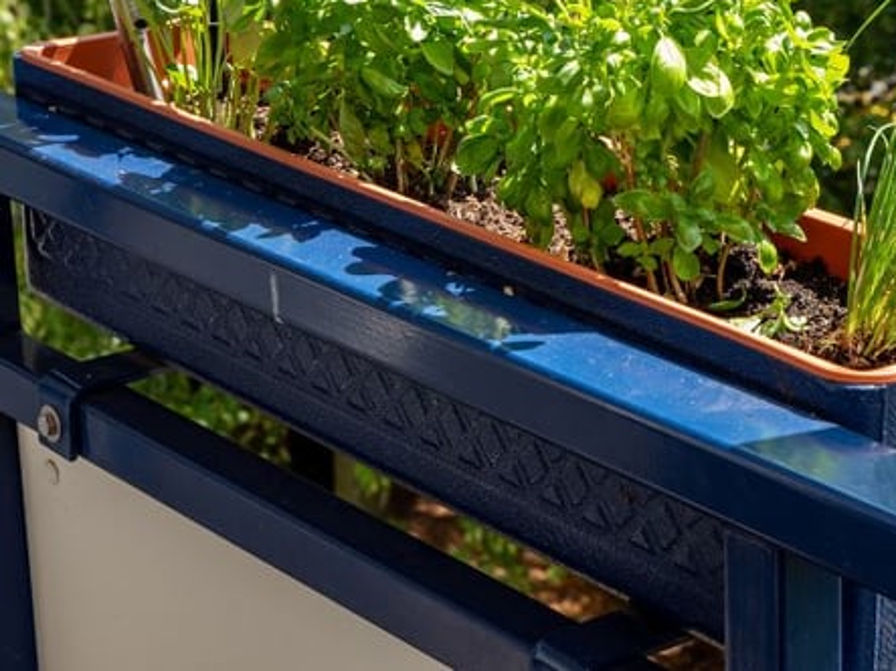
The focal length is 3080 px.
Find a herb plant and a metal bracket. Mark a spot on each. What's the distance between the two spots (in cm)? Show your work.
Herb plant: pixel (662, 108), depth ≈ 190.3 cm
Metal bracket: pixel (79, 389), depth ≈ 225.1 cm
Gap in the image plane ≈ 45.5 cm
Depth gap = 225.1 − 190.3 = 34.8 cm
Straight-line distance = √(gap in the image plane² + depth gap²) = √(45.5² + 34.8²) = 57.3 cm
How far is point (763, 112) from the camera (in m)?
1.948
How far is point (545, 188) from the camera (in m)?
1.979
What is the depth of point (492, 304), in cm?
191.1
